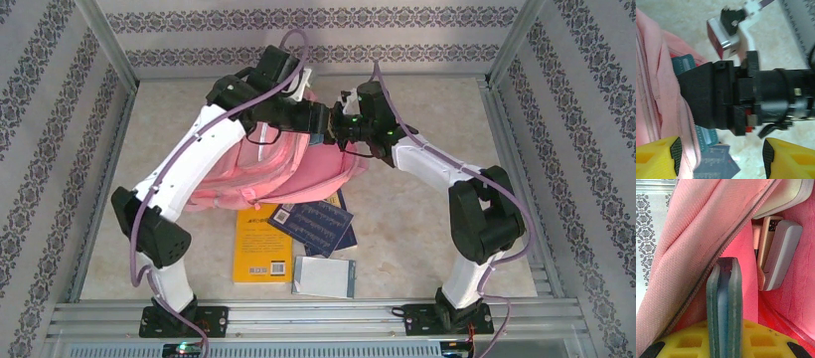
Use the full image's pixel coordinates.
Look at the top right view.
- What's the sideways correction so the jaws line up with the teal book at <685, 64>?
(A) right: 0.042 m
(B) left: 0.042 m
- (B) left: 0.042 m
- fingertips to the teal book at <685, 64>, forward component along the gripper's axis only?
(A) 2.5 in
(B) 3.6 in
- (B) 3.6 in
